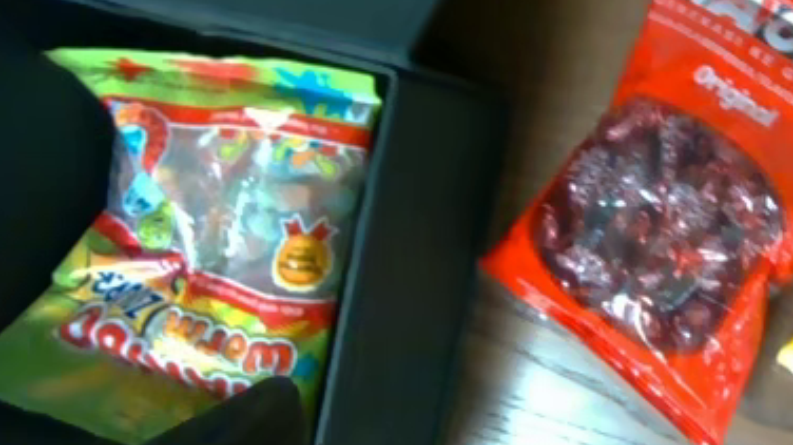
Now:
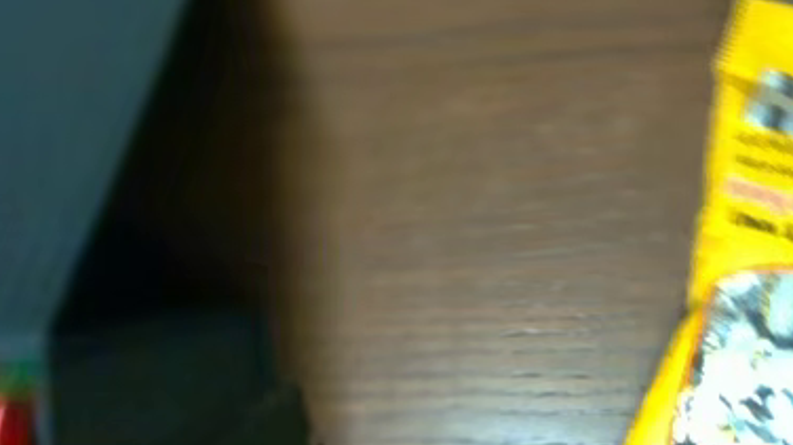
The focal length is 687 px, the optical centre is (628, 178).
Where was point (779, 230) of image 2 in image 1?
out of view
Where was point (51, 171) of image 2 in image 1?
out of view
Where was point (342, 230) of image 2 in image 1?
[605, 53]
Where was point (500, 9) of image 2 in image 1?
out of view
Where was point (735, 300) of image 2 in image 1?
out of view
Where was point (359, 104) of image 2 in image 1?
out of view
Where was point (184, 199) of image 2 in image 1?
out of view
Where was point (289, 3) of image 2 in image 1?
out of view
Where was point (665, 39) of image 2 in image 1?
out of view
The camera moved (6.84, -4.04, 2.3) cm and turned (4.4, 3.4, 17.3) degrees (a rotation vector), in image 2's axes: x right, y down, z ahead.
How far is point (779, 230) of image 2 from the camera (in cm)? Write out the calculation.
Same point in image 1: out of view, so can't triangulate
Depth by eye ≈ 19.2 cm
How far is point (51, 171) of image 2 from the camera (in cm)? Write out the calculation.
Same point in image 1: out of view, so can't triangulate
Depth by eye ≈ 20.1 cm
